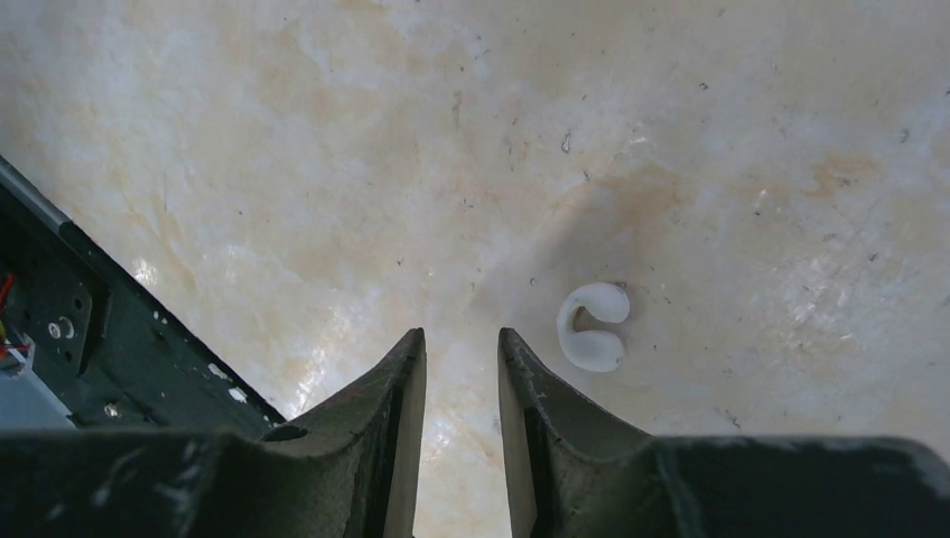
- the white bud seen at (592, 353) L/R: Right
